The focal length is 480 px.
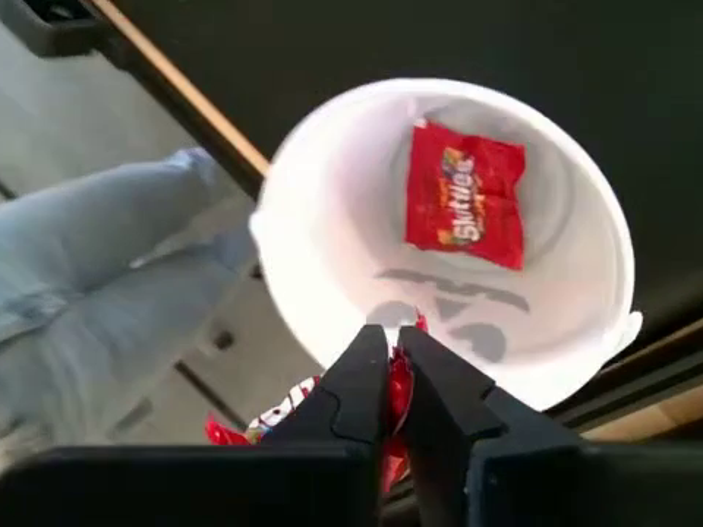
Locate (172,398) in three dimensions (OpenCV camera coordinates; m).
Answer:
(-0.775, 0.586, 2.046)

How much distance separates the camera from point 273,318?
160.9 centimetres

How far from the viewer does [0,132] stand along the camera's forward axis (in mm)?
1708

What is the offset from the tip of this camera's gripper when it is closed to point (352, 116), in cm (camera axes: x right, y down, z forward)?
(-1.0, -7.8, 8.3)

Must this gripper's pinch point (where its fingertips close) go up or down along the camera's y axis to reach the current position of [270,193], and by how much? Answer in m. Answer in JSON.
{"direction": "up", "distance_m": 0.049}

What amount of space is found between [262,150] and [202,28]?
0.086 metres

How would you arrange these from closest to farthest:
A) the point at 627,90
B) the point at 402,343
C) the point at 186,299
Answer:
the point at 402,343, the point at 627,90, the point at 186,299

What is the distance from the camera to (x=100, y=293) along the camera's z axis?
2.026 feet

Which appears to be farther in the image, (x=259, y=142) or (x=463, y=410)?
(x=259, y=142)

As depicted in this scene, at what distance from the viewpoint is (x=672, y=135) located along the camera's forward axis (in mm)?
235

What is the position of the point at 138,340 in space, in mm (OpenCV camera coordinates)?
(-273, 99, 607)

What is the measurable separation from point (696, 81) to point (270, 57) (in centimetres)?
23.3

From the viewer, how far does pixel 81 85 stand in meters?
1.465

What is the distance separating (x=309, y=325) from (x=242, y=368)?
1.640 m

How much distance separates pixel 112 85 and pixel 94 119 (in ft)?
0.490

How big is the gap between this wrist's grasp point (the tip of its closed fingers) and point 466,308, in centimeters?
17.7

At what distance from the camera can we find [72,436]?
0.504 metres

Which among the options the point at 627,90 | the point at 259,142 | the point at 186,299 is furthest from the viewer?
the point at 186,299

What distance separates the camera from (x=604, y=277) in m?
0.182

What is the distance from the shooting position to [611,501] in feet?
0.116

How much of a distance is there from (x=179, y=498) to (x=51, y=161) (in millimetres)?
1979

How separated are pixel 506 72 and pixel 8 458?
0.530 m

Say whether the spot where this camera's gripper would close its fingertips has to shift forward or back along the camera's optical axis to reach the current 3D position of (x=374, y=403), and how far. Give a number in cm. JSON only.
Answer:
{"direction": "back", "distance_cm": 4.1}

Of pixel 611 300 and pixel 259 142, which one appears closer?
pixel 611 300

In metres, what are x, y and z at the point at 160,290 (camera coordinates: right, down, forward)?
(-0.271, 0.038, 0.672)

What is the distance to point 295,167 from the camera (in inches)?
8.10

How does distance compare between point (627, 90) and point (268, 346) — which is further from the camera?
point (268, 346)
